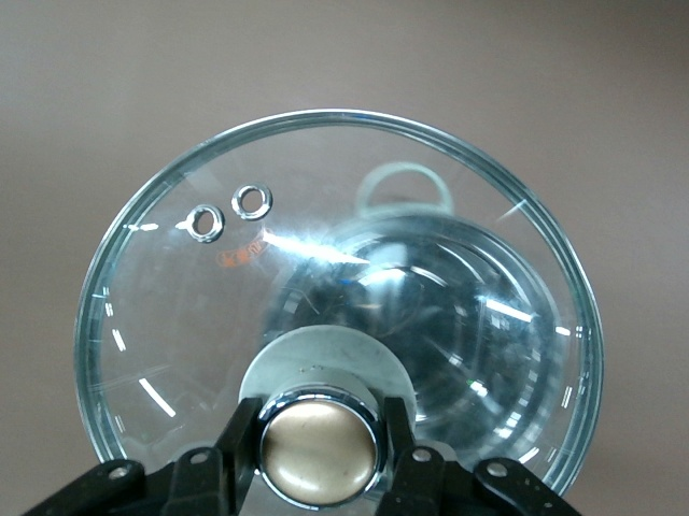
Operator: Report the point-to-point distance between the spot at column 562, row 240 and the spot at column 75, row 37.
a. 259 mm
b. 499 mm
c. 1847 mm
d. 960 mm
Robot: b. 499 mm
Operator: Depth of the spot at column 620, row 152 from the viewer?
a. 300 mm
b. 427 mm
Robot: b. 427 mm
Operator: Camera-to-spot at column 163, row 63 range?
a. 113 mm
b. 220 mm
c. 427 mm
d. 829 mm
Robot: c. 427 mm
